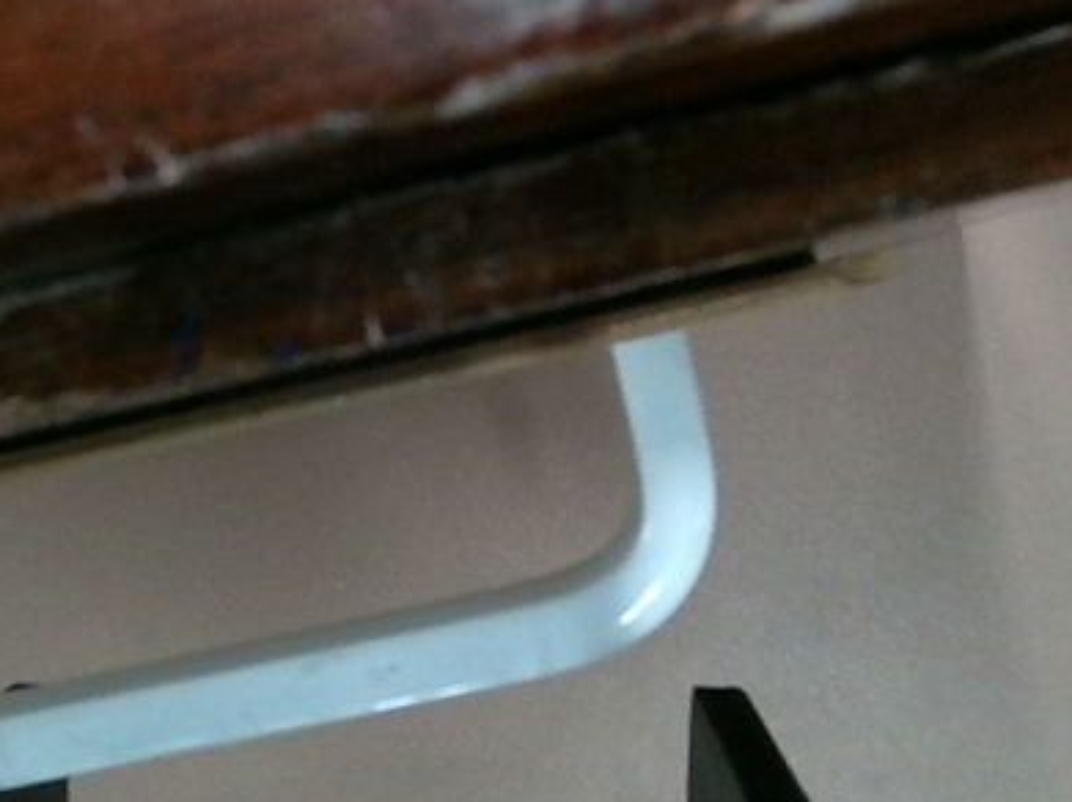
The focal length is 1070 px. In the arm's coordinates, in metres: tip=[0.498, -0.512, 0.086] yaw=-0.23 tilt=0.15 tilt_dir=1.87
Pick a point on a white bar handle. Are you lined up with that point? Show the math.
White bar handle: pixel (380, 663)
Where the gripper would land: (433, 611)
Offset right in the picture ~ 0.009 m, ignoring height (the point only appears left of the landing spot because of the viewpoint)
Offset up in the picture ~ 0.028 m, ignoring height (the point only appears below the landing spot because of the viewpoint)
Picture right, in the arm's axes = (cos(yaw), sin(yaw)) = (cos(-0.23), sin(-0.23)) = (0.974, -0.228)
Picture up, in the arm's axes = (-sin(yaw), cos(yaw)) = (0.228, 0.974)
Move = offset right * picture right + offset up * picture up = 0.009 * (0.974, -0.228) + 0.028 * (0.228, 0.974) = (0.015, 0.025) m
New position = tip + move = (0.498, -0.512) + (0.015, 0.025) = (0.513, -0.487) m
Length of the move = sqrt(0.015**2 + 0.025**2) = 0.029 m
Lined up (within 0.02 m)? 0.029 >= 0.02, so no
